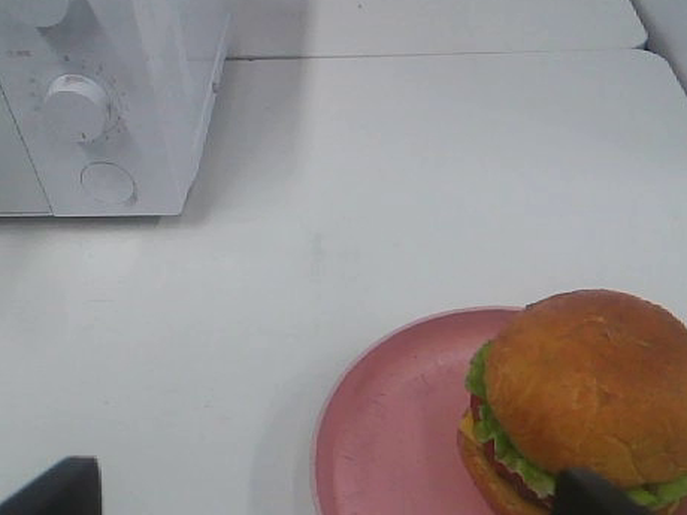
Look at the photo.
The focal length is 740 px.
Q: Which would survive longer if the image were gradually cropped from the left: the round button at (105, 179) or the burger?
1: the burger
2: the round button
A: 1
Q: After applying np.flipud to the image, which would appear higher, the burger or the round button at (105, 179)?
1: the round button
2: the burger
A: 2
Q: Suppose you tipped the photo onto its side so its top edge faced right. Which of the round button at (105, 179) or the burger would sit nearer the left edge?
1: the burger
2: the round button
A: 1
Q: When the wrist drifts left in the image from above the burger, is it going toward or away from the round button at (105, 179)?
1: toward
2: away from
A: 1
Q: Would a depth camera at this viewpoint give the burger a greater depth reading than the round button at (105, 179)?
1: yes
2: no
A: 2
